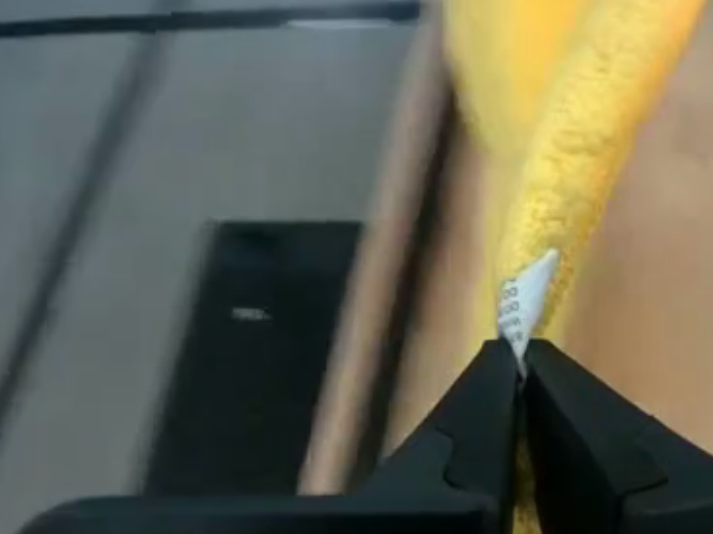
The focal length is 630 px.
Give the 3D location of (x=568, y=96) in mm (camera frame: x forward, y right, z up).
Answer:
(115, 40, 33)

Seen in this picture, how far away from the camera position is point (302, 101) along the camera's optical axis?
162.5 centimetres

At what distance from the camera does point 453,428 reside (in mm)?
72

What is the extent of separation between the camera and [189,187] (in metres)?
1.670

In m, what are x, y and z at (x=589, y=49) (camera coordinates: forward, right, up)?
(0.115, 0.045, 0.042)

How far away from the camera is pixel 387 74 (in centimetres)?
154.5

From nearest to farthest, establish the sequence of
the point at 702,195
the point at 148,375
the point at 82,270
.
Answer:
the point at 702,195 < the point at 148,375 < the point at 82,270

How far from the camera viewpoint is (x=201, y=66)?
183.4 cm

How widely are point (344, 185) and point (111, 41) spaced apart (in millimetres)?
1047

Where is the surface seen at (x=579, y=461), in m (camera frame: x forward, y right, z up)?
(0.067, 0.025, -0.022)

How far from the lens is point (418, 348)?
363 mm

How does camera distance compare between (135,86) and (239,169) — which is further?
(135,86)

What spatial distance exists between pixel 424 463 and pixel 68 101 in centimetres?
218.3

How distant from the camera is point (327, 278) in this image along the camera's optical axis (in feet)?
2.407

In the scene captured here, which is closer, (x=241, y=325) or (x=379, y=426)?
(x=379, y=426)

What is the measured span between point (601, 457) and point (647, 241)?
30.9 centimetres

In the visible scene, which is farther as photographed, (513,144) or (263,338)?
(263,338)

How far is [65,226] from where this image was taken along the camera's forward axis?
1.799m

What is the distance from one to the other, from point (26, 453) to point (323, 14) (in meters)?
1.296

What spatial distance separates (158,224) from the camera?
1663mm

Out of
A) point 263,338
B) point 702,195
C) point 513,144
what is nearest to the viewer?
point 513,144

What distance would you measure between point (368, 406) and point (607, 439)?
0.975ft

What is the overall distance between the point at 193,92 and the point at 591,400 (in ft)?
6.101
